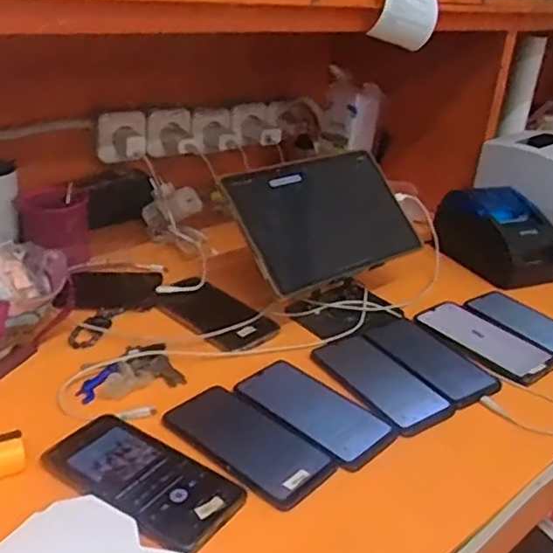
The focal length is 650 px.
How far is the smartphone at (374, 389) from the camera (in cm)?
68.0
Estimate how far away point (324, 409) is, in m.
0.626
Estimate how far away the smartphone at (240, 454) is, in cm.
58.4
